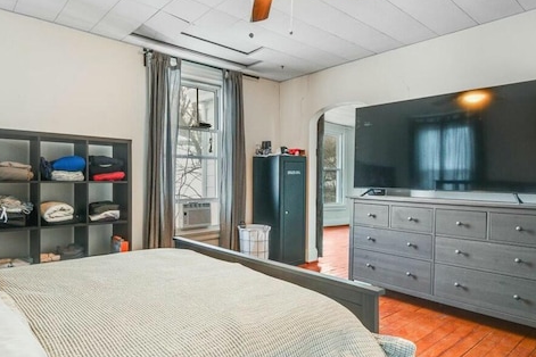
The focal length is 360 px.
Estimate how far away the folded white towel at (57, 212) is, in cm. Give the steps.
Endpoints: (39, 211), (74, 211)
Actual size ≈ 29.4 cm
Apparent size = 74 − 39 = 35 px
Distance = focal length × actual size ÷ apparent size = 360 × 29.4 ÷ 35 = 302.4 cm
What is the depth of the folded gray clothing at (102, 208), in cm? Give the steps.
Endpoints: (88, 209), (119, 205)
Actual size ≈ 28.4 cm
Apparent size = √((119 − 88)² + (209 − 205)²) = 31 px
Distance = focal length × actual size ÷ apparent size = 360 × 28.4 ÷ 31 = 329.8 cm
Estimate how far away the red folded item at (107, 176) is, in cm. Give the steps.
Endpoints: (92, 178), (125, 175)
Actual size ≈ 30.7 cm
Apparent size = √((125 − 92)² + (178 − 175)²) = 33 px
Distance = focal length × actual size ÷ apparent size = 360 × 30.7 ÷ 33 = 334.9 cm
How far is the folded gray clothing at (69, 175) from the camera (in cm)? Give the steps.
Endpoints: (50, 175), (84, 176)
Actual size ≈ 28.8 cm
Apparent size = √((84 − 50)² + (176 − 175)²) = 34 px
Distance = focal length × actual size ÷ apparent size = 360 × 28.8 ÷ 34 = 304.9 cm
